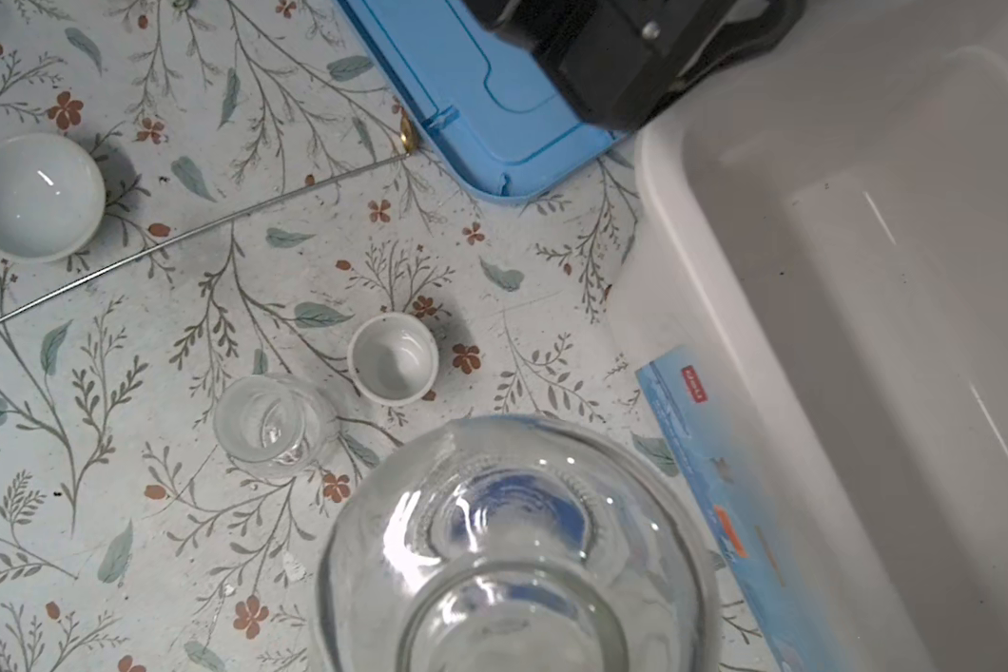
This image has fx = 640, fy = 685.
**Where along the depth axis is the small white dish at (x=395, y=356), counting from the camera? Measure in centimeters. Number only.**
35.0

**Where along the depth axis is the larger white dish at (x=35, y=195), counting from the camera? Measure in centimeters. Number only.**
33.2

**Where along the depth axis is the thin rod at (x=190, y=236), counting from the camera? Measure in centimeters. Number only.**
35.2

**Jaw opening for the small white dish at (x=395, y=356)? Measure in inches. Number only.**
1.9

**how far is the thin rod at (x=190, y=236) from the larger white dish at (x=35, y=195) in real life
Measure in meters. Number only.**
0.075

